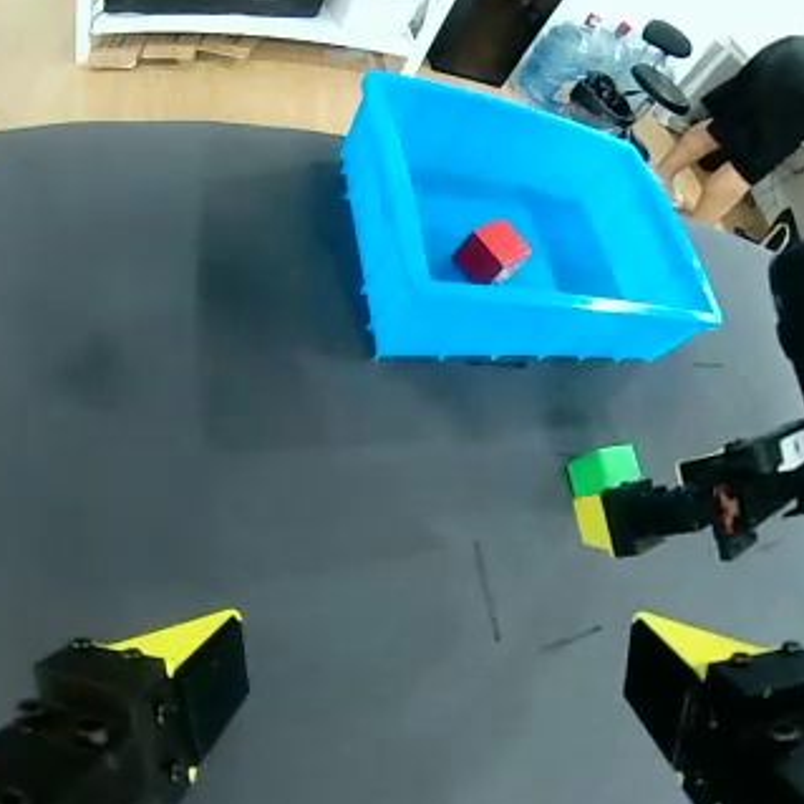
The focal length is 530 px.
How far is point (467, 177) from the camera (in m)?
0.350
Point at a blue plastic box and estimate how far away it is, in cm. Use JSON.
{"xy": [442, 162], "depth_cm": 33.3}
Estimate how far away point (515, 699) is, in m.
0.238
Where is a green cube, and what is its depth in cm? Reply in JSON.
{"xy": [603, 467], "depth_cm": 27.6}
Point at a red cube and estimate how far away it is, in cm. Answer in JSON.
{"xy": [492, 253], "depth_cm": 29.3}
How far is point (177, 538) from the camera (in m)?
0.203
